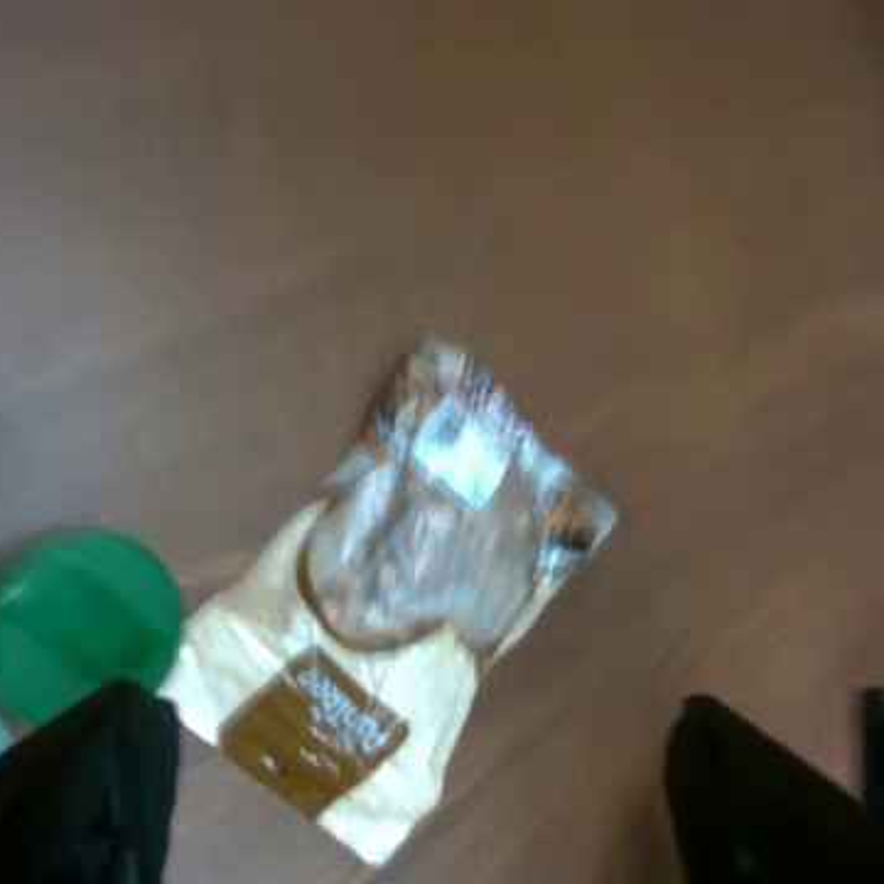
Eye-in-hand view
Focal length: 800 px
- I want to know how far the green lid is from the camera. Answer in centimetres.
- Looks like 26.0 cm.
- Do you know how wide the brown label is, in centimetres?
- Close to 6.3 cm.
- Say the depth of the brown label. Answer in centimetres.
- Estimated at 36.5 cm.
